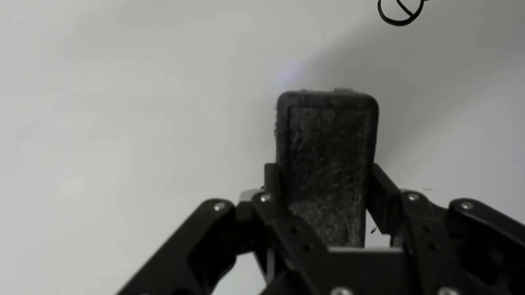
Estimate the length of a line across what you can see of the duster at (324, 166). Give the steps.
True span ≈ 4.6 cm
Edge pixels: (276, 162), (369, 170)
Span in the image = √((369 − 276)² + (170 − 162)²) = 93 px
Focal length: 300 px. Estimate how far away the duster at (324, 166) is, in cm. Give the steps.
Distance from the camera = focal length × true span / span in the image = 300 × 4.6 / 93 = 14.8 cm
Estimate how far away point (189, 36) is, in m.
0.237
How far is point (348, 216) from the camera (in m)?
0.155
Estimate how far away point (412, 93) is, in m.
0.252
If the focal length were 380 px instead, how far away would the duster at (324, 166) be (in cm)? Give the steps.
Distance from the camera = focal length × true span / span in the image = 380 × 4.6 / 93 = 18.8 cm
